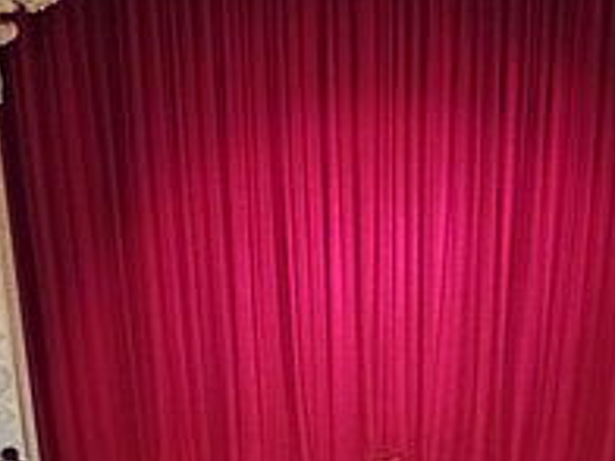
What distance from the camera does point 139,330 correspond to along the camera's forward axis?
38.6 ft

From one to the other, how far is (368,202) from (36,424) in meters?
3.76

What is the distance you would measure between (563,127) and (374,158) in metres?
1.66

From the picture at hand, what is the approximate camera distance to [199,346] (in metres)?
11.8

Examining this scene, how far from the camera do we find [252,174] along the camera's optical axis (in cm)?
1127

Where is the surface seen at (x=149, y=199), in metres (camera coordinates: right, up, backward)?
(-1.39, 0.26, -11.33)

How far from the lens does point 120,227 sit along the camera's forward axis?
449 inches

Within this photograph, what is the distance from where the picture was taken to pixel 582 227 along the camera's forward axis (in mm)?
11119

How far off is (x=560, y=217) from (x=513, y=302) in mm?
904

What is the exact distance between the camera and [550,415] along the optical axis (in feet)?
38.4

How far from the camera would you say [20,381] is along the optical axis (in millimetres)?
11496

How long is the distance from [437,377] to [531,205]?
186 centimetres

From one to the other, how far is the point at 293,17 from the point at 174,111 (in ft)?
4.30

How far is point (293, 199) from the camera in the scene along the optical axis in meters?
11.3

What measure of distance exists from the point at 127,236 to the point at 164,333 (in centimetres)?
99

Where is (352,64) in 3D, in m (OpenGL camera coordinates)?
(0.40, 1.42, -11.04)

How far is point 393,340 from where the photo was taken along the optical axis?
1165cm

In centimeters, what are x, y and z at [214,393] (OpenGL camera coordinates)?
(-87, -155, -1193)
